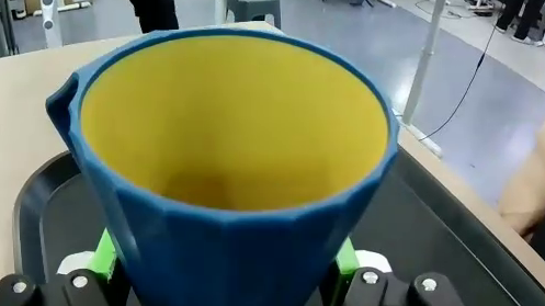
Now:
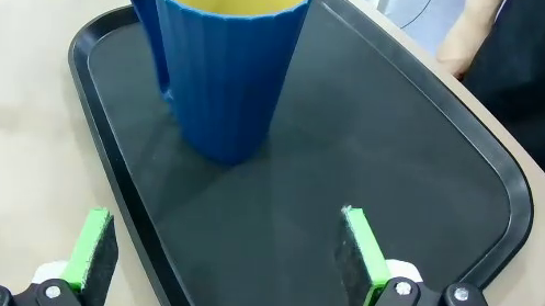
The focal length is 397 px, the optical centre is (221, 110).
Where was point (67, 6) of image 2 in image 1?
[38, 128]
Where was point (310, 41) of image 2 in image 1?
hidden
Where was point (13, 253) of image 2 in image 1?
out of view
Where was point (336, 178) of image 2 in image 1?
out of view
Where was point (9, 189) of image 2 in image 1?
out of view
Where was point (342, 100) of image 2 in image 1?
hidden
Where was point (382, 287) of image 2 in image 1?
on the gripper
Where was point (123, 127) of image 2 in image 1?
out of view
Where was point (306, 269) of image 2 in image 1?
out of view
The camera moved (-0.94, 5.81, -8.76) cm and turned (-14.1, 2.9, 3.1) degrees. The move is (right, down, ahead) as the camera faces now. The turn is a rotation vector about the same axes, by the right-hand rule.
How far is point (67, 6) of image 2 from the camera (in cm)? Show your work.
Match in image 1: (38, 128)
Lens distortion: too large to triangulate
Estimated depth: about 38.2 cm
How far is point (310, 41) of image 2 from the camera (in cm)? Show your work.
Match in image 1: hidden, so can't triangulate
Estimated depth: about 34.6 cm
